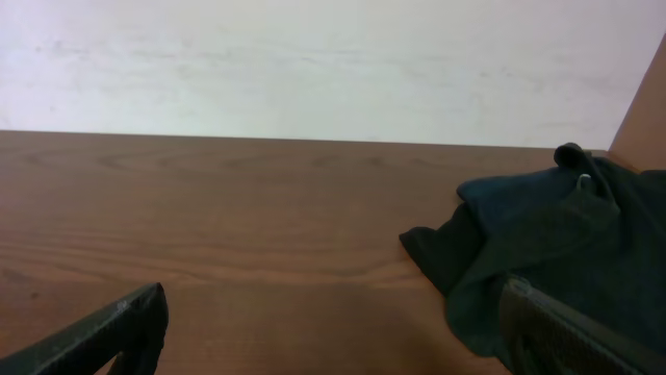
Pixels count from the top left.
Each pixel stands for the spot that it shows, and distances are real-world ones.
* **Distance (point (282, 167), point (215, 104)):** 16.9 cm
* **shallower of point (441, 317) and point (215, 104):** Point (441, 317)
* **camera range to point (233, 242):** 36.8 cm
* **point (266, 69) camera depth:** 54.2 cm
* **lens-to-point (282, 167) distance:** 52.0 cm
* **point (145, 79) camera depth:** 54.8 cm
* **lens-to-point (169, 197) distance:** 43.5 cm
